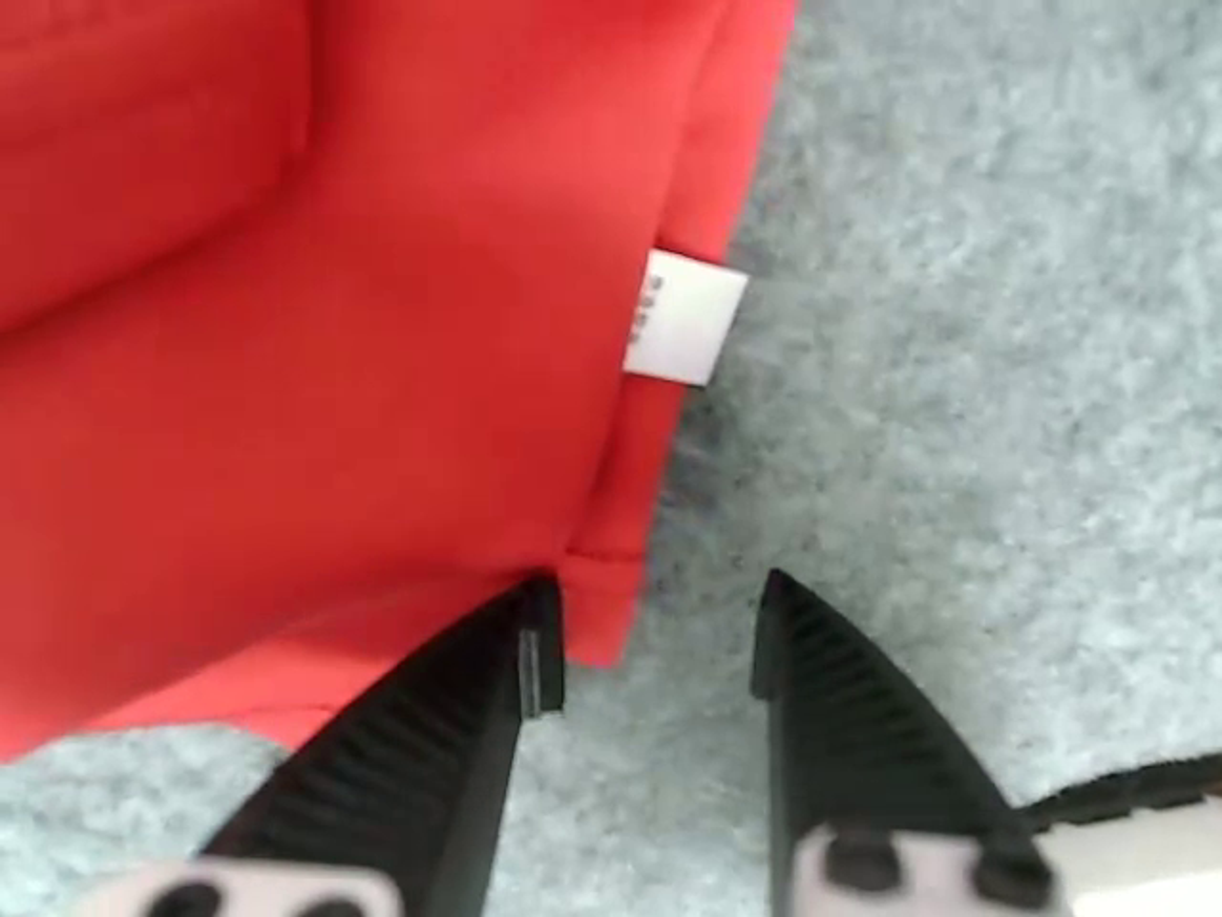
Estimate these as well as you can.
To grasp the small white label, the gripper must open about 12 millimeters.
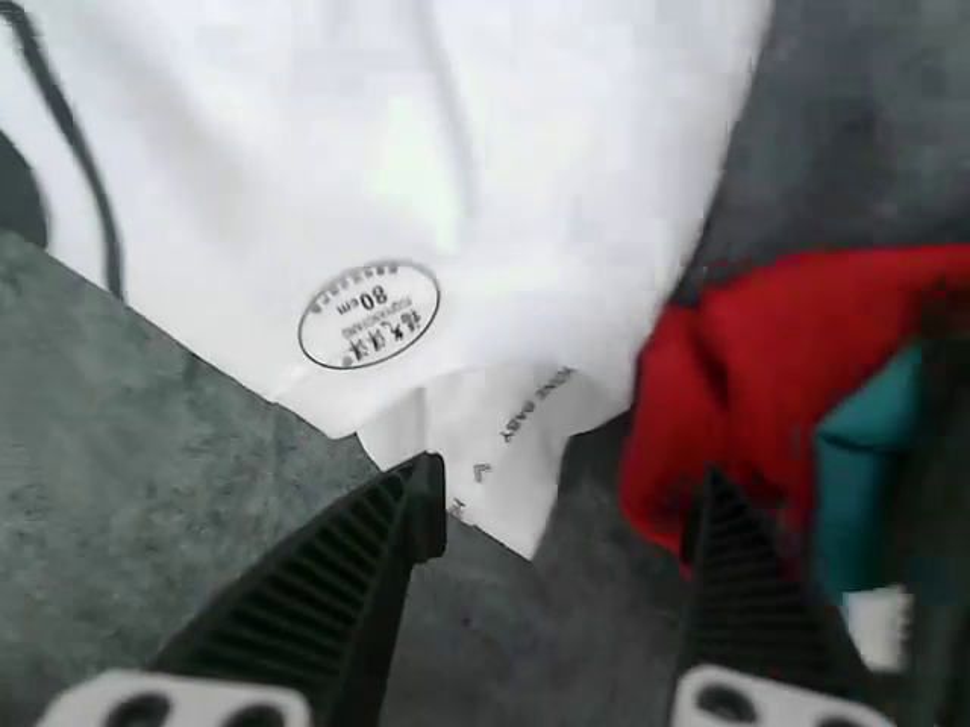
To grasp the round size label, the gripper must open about 25 millimeters.
